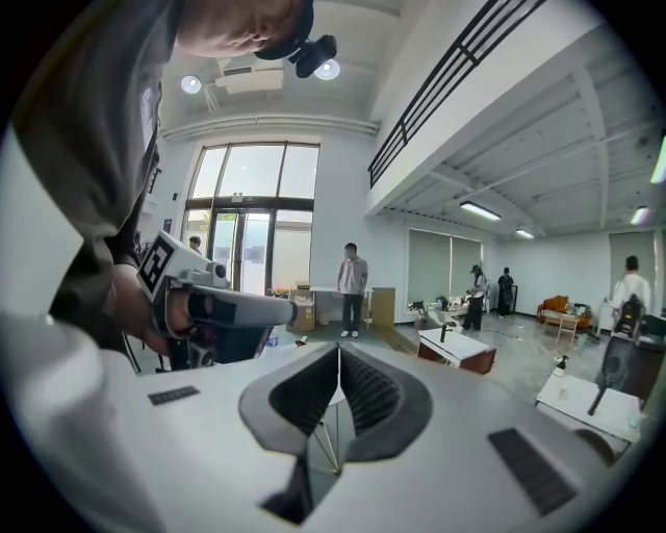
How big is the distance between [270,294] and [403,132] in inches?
164.91

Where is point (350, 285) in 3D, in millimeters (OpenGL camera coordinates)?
(222, -339, -2699)

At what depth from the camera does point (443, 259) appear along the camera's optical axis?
423.6cm

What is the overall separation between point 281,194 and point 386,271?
321.3 centimetres

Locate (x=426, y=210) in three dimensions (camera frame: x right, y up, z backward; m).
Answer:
(2.226, 1.390, -3.538)

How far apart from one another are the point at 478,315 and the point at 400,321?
1.96 m

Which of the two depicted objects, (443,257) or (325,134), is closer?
(325,134)

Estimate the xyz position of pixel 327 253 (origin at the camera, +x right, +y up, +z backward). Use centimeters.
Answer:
(-22.5, 28.5, -351.8)

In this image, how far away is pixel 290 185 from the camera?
3.65 m

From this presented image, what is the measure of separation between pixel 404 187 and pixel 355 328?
2.42 metres

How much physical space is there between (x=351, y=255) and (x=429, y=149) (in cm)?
192.2

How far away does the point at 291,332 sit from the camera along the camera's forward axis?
260.5 cm

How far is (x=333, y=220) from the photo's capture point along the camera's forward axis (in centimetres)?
356.1

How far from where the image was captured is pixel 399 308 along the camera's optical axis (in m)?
3.73

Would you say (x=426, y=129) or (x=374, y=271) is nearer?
(x=426, y=129)

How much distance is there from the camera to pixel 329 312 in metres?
3.20

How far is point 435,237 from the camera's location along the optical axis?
4193 millimetres

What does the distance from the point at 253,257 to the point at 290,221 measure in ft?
4.16

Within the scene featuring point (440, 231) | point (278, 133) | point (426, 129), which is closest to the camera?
point (426, 129)

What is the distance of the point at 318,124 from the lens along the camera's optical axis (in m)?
3.28

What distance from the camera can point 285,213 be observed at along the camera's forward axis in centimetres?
365.9

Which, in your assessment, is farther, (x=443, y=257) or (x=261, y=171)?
(x=443, y=257)

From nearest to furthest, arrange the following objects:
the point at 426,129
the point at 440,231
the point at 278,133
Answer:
the point at 426,129
the point at 278,133
the point at 440,231
